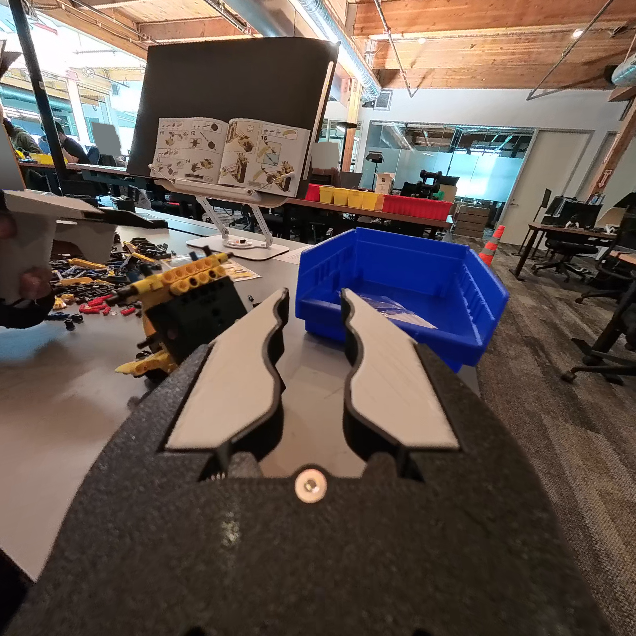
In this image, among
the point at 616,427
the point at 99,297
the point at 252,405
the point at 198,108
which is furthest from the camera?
the point at 616,427

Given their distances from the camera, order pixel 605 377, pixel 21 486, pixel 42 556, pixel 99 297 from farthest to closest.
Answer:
pixel 605 377
pixel 99 297
pixel 21 486
pixel 42 556

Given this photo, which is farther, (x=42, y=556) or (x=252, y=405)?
(x=42, y=556)

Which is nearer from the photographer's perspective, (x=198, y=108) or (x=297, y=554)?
(x=297, y=554)

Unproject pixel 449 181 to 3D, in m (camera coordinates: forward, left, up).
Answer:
(3.511, -1.732, 1.794)

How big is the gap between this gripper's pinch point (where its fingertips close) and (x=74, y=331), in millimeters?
307

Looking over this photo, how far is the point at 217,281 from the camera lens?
0.192 metres

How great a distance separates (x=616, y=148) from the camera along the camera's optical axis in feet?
15.069

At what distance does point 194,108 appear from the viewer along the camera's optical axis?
1.852ft

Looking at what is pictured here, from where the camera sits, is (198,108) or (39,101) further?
(39,101)

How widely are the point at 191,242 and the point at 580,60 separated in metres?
7.271

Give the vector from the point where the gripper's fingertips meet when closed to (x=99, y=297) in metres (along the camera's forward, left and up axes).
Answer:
(0.208, 0.295, 0.013)

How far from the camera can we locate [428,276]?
517 millimetres

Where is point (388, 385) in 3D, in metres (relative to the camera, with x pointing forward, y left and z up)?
(0.079, -0.021, -0.020)

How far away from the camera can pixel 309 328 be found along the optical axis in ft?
1.121

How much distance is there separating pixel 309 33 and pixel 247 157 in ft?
17.396

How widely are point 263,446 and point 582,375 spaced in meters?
2.390

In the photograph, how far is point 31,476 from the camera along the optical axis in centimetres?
16.2

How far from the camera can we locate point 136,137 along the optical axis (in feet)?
2.048

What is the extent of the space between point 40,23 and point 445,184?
285.75 inches

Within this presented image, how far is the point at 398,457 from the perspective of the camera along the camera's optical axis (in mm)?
64

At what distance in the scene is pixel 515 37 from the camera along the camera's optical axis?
4.285 m

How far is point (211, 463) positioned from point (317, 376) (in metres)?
0.217

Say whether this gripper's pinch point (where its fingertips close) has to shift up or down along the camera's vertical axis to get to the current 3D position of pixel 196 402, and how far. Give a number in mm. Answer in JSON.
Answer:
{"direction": "down", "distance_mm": 38}

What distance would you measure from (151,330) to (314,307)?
163mm

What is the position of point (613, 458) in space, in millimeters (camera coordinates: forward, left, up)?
(1147, -1270, -605)

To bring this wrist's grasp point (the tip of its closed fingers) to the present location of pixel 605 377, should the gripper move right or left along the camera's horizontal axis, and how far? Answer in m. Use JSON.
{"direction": "right", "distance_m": 1.834}
